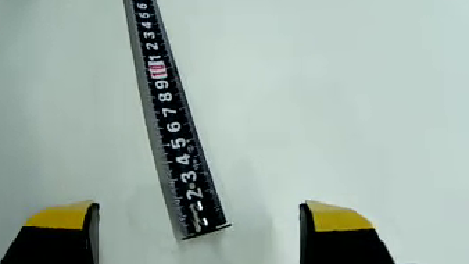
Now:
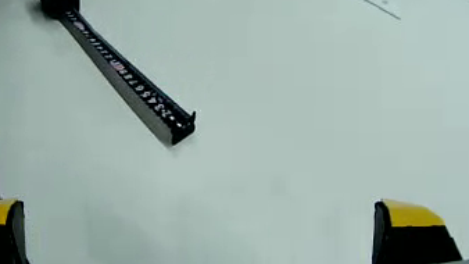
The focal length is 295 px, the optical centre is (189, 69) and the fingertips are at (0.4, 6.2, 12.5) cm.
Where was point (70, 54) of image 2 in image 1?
[112, 5]
